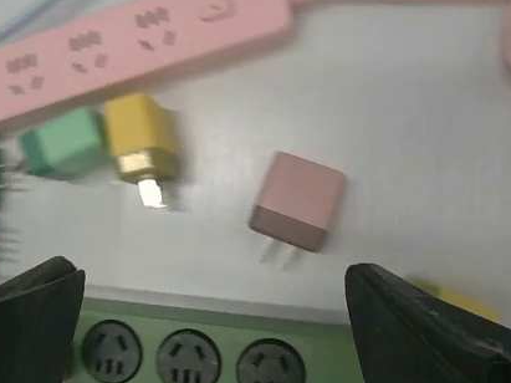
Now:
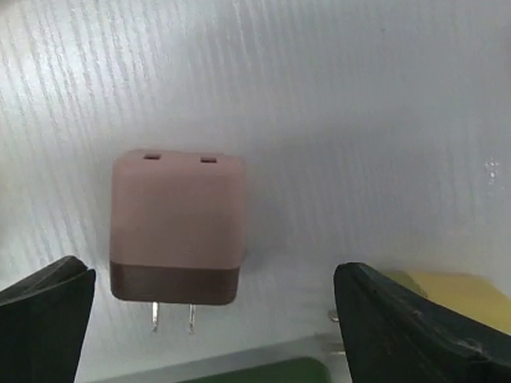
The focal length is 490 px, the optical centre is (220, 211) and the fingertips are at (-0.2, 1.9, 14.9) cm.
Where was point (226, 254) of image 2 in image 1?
[323, 219]
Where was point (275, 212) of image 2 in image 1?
[356, 217]
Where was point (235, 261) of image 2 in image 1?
[327, 226]
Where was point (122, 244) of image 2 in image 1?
[265, 195]
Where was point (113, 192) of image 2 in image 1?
[269, 166]
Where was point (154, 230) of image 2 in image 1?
[286, 192]
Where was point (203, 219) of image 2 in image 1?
[316, 194]
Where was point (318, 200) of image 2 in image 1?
[386, 217]
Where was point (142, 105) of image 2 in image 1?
[296, 133]
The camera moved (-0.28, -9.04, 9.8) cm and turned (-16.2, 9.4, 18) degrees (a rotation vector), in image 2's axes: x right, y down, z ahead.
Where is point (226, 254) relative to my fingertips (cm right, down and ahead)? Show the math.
Same point in image 1: (323, 219)
Lens distortion: small
Without the rotation = (323, 219) rotated by (16.2, -9.4, -18) degrees = (220, 60)
Parallax in y = 60 − 254 = -194 px
Pixels from centre = 60 − 211 = -151 px
Depth = (focal length × move down − pixels from centre × move ahead) ÷ parallax = (490 × (-9.04) − (-151) × 9.8) ÷ (-194) = (-4429.6 − (-1479.8)) ÷ (-194) = -2949.8 ÷ (-194) = 15.2 cm
Right of the camera = (x − centre x) × depth ÷ focal length = (226 − 220) × 15.2 ÷ 490 = 0.2 cm
Down from the camera = (y − centre y) × depth ÷ focal length = (254 − 211) × 15.2 ÷ 490 = 1.3 cm
From the fingertips = (right, down, depth) − fingertips = (0.2, 1.3, 15.2) − (-0.2, 1.9, 14.9) = (0.4, -0.6, 0.3) cm
Between the fingers? maybe
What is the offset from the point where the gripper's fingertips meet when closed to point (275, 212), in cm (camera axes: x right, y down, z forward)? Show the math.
Same point in image 1: (356, 217)
Lens distortion: small
Without the rotation = (356, 217) rotated by (16.2, -9.4, -18) degrees = (251, 48)
Parallax in y = 48 − 212 = -164 px
Pixels from centre = 48 − 211 = -163 px
Depth = (focal length × move down − pixels from centre × move ahead) ÷ parallax = (490 × (-9.04) − (-163) × 9.8) ÷ (-164) = (-4429.6 − (-1597.4)) ÷ (-164) = -2832.2 ÷ (-164) = 17.3 cm
Right of the camera = (x − centre x) × depth ÷ focal length = (275 − 220) × 17.3 ÷ 490 = 1.9 cm
Down from the camera = (y − centre y) × depth ÷ focal length = (212 − 211) × 17.3 ÷ 490 = 0.0 cm
From the fingertips = (right, down, depth) − fingertips = (1.9, 0.0, 17.3) − (-0.2, 1.9, 14.9) = (2.1, -1.9, 2.4) cm
Between the fingers? no
